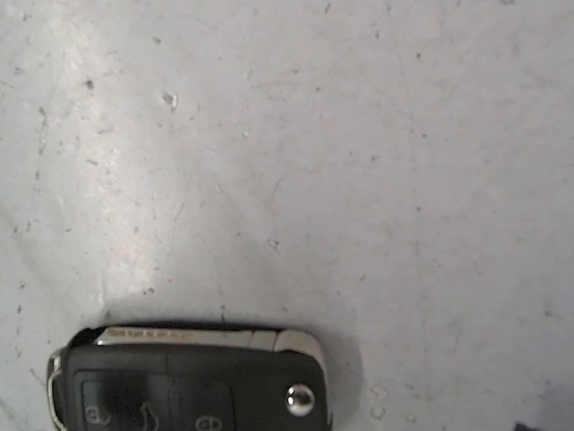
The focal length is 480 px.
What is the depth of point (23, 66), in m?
0.11
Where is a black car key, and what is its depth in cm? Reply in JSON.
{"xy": [188, 404], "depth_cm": 10.6}
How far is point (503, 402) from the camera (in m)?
0.11
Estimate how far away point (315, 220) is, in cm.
11.0
